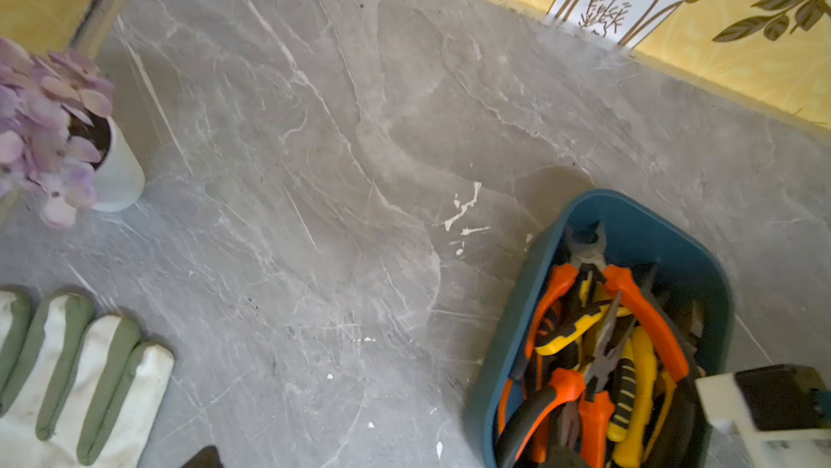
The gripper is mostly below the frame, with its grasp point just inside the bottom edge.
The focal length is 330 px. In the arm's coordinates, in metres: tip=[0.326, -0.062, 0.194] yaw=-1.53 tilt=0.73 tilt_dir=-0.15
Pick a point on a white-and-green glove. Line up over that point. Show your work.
White-and-green glove: pixel (4, 426)
Spot straight below the gripper: (343, 401)
Gap right in the image ≈ -0.231 m
Gap up in the image ≈ -0.013 m
Image right, in the arm's axes = (cos(yaw), sin(yaw)) = (cos(-1.53), sin(-1.53)) = (0.041, -0.999)
Image up, in the arm's axes = (-sin(yaw), cos(yaw)) = (0.999, 0.041)
Move = gap right × image right + gap up × image up = -0.231 × (0.041, -0.999) + (-0.013) × (0.999, 0.041) = (-0.022, 0.230) m
Target = tip + move = (0.326, -0.062) + (-0.022, 0.230) = (0.304, 0.168) m
Length of the move = √((-0.022)² + 0.230²) = 0.231 m
Lined up already (within 0.02 m)? 0.231 ≥ 0.02, so no
